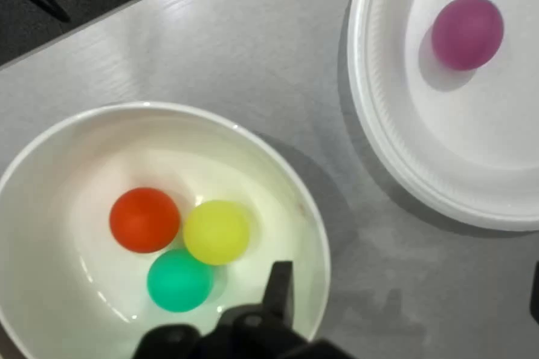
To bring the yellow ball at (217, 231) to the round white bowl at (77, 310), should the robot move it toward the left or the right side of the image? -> left
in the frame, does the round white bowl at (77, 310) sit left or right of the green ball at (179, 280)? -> left
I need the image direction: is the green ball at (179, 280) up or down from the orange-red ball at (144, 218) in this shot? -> down
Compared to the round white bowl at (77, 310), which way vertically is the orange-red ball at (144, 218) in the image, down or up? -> up
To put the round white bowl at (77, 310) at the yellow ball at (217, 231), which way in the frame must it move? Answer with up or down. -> up
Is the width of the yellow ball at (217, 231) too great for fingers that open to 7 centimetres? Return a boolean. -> false
